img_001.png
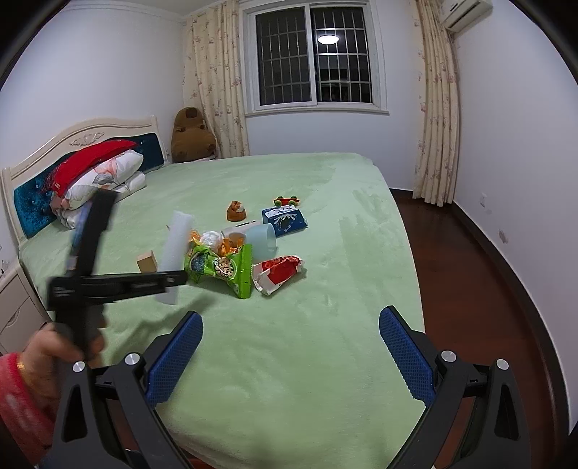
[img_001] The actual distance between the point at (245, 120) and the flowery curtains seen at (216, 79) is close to 64.1 cm.
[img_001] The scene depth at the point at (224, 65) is 170.5 cm.
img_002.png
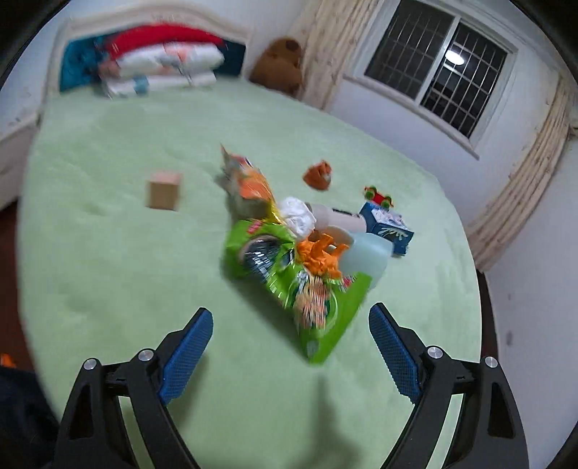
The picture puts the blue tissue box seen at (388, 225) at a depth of 28.1 cm.
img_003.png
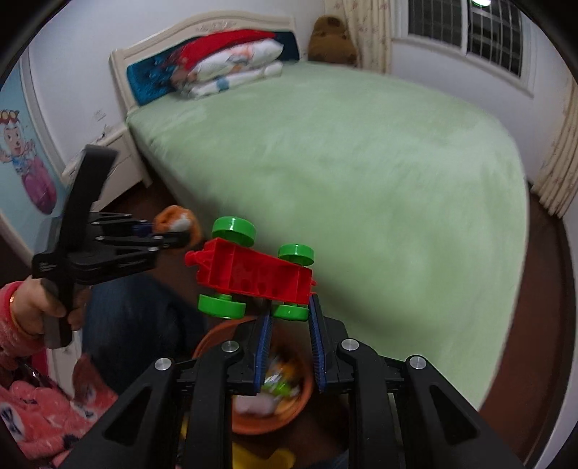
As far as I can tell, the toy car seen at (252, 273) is 10.1 cm from the camera.
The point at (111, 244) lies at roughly 15.5 cm from the camera.
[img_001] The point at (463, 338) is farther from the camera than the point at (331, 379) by 53.5 cm.
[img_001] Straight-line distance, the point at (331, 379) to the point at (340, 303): 11.0 cm.
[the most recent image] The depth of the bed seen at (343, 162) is 33.5 cm.
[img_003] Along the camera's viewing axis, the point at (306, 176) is 31.2 cm out.
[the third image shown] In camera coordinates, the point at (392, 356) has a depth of 17.7 cm.
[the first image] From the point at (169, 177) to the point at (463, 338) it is 201.9 cm.
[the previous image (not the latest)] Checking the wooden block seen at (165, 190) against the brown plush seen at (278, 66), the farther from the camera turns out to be the brown plush.
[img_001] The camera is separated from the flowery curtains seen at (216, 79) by 183.4 cm.
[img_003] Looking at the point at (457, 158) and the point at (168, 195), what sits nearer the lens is the point at (457, 158).
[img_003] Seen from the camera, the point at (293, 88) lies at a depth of 80.6 cm.
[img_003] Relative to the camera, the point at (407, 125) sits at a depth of 47.2 cm.
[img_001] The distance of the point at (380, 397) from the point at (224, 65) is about 277.0 cm.
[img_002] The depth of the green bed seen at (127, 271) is 15.2 cm.
